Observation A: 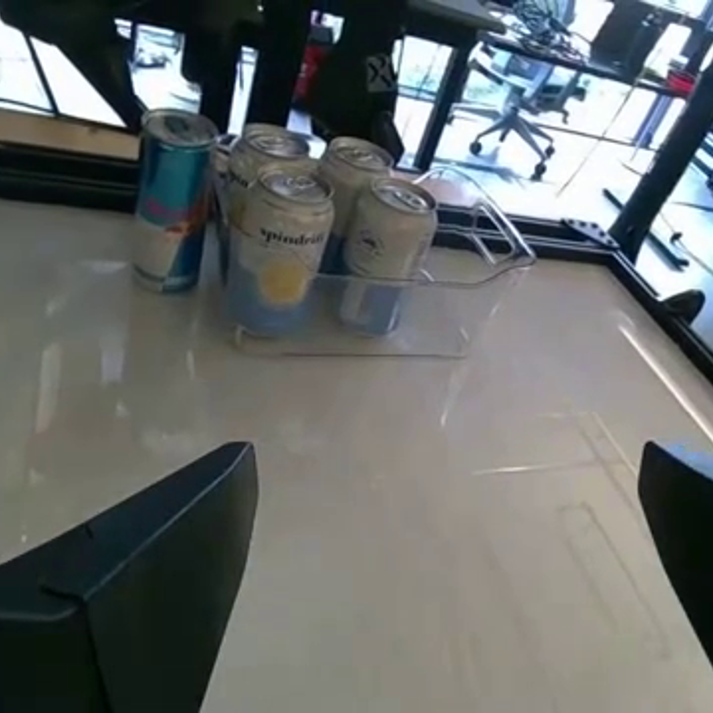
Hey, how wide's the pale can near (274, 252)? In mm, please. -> 67 mm.
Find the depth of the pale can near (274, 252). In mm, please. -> 451 mm.
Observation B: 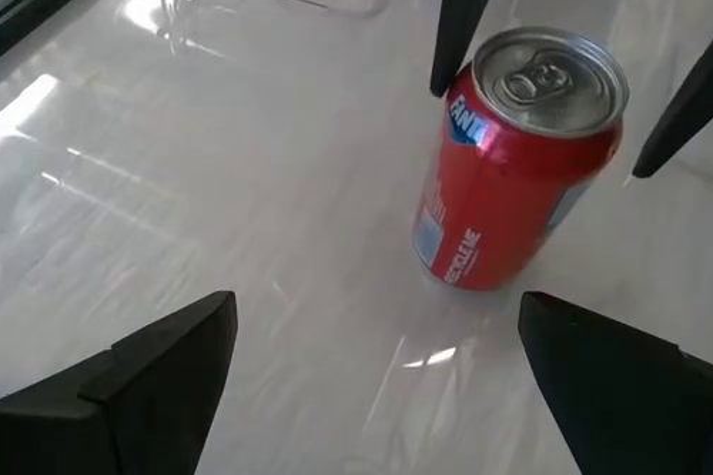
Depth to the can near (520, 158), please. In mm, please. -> 158 mm.
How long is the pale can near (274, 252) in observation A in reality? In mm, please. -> 126 mm.
